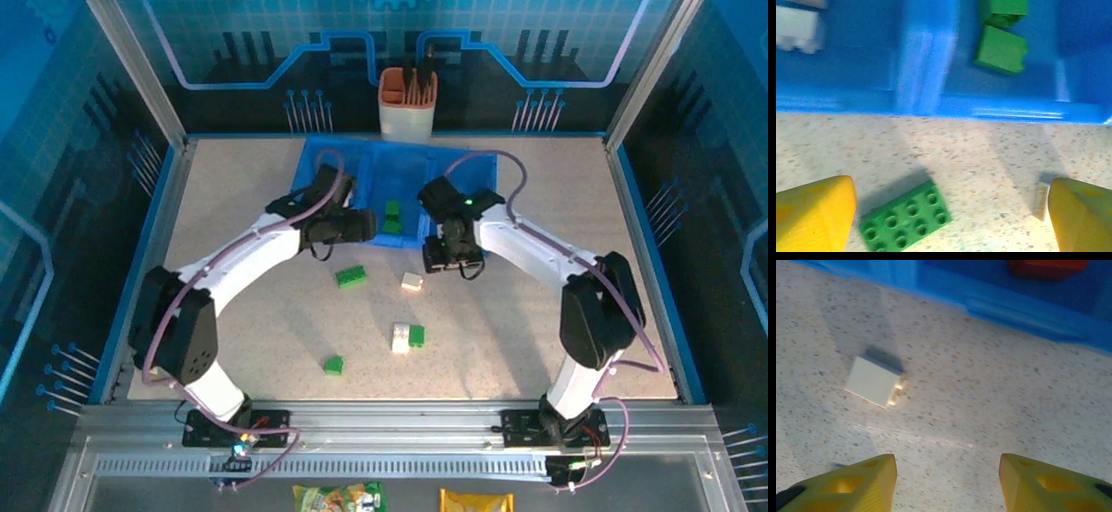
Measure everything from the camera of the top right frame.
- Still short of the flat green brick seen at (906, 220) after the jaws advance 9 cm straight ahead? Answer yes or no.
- No.
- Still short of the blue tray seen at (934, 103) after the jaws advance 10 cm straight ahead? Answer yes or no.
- No.
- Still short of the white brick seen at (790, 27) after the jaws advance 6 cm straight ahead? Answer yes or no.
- Yes.
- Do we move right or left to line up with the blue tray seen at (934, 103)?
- Left.
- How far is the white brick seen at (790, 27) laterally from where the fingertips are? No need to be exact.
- Left 11 cm.
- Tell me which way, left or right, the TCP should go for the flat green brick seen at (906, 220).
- Left.
